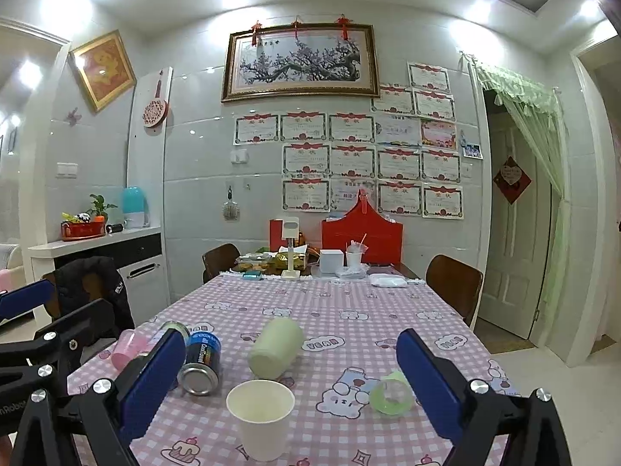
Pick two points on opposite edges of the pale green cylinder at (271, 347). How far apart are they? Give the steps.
Physical size ~ 7.3 cm
Opposite edges: (257, 338), (294, 361)
Apparent size = sqrt((294 - 257)**2 + (361 - 338)**2) = 44 px
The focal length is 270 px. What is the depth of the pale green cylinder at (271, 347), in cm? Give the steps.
Depth = focal length * physical size / apparent size = 270 * 7.3 / 44 = 44.8 cm
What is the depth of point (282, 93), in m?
1.384
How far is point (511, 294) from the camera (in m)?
1.740
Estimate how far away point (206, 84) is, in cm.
145.7
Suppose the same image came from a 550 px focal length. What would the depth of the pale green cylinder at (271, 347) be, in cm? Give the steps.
Depth = focal length * physical size / apparent size = 550 * 7.3 / 44 = 91.2 cm
